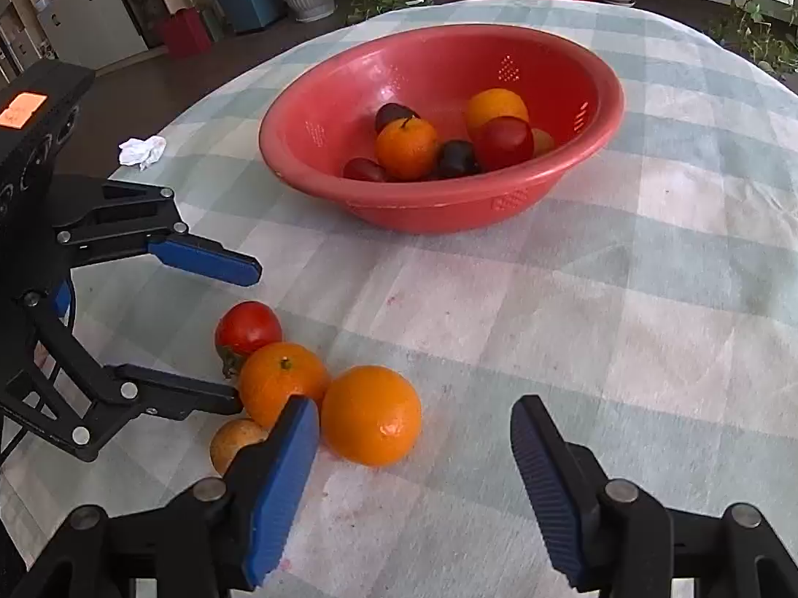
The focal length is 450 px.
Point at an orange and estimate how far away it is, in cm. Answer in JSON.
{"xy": [370, 415], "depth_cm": 14.7}
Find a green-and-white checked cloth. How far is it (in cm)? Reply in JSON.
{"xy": [719, 309], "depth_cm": 16.7}
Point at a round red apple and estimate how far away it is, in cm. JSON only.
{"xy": [504, 141], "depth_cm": 20.9}
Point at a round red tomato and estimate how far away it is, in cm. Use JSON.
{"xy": [249, 326], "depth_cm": 18.6}
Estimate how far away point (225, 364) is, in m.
0.185
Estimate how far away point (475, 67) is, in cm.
28.1
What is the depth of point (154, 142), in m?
0.357
